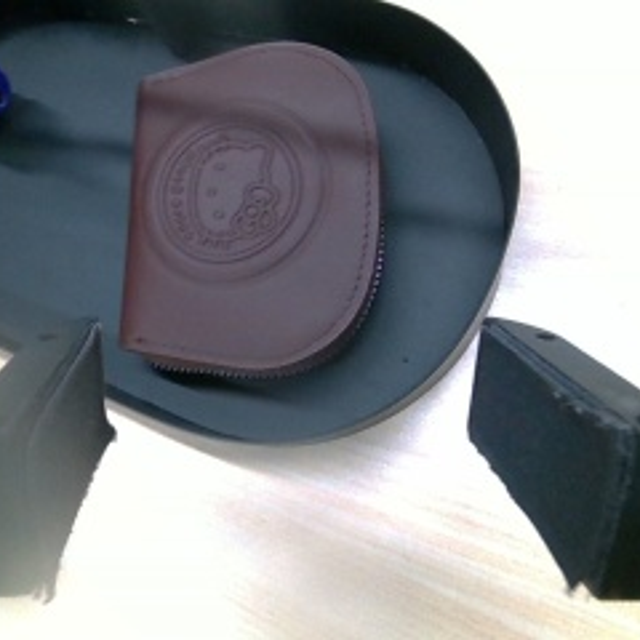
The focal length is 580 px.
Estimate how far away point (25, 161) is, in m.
0.259
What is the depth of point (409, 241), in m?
0.192
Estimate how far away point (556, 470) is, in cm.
7.9
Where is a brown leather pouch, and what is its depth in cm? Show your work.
Location: (254, 233)
Opposite edges: (244, 373), (269, 43)
Size in pixels = √((269 - 244)² + (373 - 43)²) = 331 px
Actual size ≈ 11.2 cm
Depth = focal length · actual size / size in pixels = 580 · 11.2 / 331 = 19.6 cm
